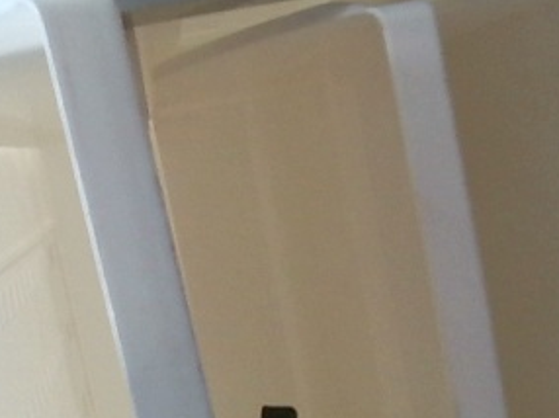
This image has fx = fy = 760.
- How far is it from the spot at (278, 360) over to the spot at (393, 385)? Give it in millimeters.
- Straight line: 31 millimeters.
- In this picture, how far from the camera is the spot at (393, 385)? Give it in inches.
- Roughly 7.6 inches.
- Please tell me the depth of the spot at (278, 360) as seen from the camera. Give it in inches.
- 8.0 inches, roughly.
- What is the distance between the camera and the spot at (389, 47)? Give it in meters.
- 0.165 meters from the camera.
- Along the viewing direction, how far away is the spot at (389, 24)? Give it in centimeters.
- The spot at (389, 24) sits about 16.5 centimeters away.
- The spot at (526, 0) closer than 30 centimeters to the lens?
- Yes
